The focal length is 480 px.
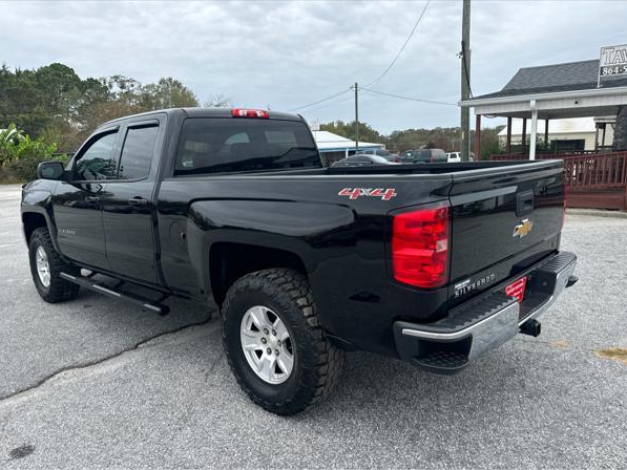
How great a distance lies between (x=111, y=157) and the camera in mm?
4249

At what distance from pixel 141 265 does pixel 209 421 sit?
1488 mm

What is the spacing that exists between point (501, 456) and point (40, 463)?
246 cm

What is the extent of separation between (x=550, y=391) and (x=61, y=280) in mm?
4742

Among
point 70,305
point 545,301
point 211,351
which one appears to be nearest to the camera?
point 545,301

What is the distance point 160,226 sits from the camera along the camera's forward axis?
3530 millimetres

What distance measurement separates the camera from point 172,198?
3396mm

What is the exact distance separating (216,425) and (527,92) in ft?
42.4

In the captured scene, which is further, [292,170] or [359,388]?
[292,170]

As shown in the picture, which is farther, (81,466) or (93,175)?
(93,175)

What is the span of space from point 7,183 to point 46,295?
100 ft

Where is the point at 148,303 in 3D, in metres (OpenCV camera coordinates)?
(-1.31, 0.54, 3.81)

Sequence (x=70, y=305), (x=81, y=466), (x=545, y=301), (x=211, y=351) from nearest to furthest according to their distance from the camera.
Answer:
(x=81, y=466), (x=545, y=301), (x=211, y=351), (x=70, y=305)

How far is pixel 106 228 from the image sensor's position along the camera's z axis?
163 inches

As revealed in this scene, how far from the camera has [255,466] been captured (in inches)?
99.5

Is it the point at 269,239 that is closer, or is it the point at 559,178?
the point at 269,239

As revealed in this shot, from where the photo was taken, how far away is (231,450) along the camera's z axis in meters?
2.66

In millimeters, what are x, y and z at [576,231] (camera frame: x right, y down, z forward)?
(4922, -69, 9164)

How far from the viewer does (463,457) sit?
256cm

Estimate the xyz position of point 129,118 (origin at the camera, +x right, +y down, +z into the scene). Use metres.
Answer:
(-1.58, -1.01, 4.13)

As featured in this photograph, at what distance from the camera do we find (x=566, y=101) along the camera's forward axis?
12411mm

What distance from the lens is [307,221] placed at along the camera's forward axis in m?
2.62

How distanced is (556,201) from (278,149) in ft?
7.44
